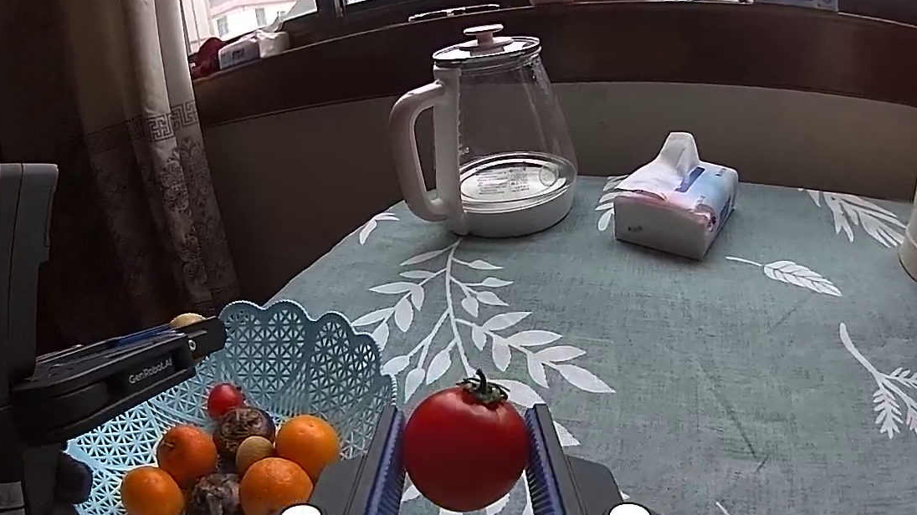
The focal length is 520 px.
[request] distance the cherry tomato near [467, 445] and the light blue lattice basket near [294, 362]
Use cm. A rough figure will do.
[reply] 27 centimetres
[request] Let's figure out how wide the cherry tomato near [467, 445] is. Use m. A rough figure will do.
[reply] 0.03 metres
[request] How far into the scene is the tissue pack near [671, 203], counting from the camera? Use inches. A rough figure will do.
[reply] 17 inches
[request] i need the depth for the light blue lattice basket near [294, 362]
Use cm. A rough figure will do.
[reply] 35 centimetres
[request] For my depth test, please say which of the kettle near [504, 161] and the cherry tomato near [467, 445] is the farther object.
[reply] the kettle
